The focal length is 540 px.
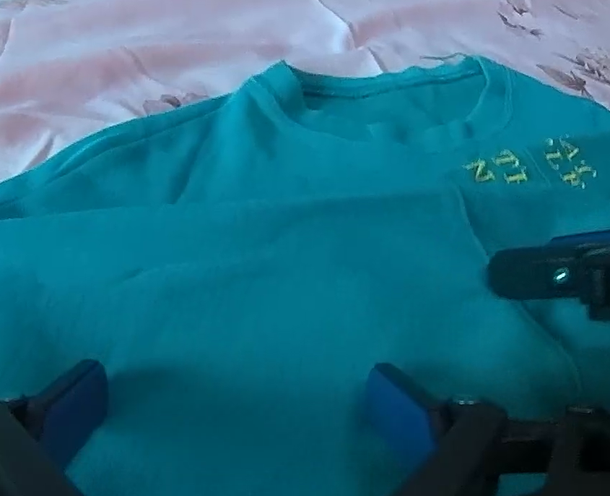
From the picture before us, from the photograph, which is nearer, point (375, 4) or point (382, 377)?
point (382, 377)

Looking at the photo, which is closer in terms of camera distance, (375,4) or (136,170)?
(136,170)

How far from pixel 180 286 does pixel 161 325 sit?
0.017 m

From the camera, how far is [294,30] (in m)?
0.349

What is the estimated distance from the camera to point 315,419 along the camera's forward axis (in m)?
0.146

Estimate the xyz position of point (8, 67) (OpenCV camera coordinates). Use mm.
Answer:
(-159, -100, 249)

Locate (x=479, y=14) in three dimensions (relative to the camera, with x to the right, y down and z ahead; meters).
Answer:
(0.171, -0.218, 0.458)

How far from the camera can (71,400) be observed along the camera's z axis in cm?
10.9

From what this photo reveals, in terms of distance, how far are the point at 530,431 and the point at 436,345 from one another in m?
0.079

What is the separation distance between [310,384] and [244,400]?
0.067ft

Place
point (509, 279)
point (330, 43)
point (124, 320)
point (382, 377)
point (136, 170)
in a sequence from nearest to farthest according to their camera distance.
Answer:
point (382, 377)
point (124, 320)
point (509, 279)
point (136, 170)
point (330, 43)

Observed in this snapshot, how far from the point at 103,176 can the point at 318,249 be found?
0.300 feet

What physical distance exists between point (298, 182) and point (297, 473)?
12.8cm

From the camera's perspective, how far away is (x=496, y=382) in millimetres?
162

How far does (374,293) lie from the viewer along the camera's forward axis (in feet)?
0.602

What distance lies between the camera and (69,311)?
0.155m

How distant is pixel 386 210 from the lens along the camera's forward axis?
0.208m

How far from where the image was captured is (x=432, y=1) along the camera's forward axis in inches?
17.48

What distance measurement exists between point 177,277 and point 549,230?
16.1 cm

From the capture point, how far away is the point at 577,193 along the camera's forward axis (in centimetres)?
25.6

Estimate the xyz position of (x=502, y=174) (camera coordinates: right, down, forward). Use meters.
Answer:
(0.098, -0.036, 0.251)

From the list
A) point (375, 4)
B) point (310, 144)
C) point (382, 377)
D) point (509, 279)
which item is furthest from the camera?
point (375, 4)

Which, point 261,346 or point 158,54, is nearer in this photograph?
point 261,346
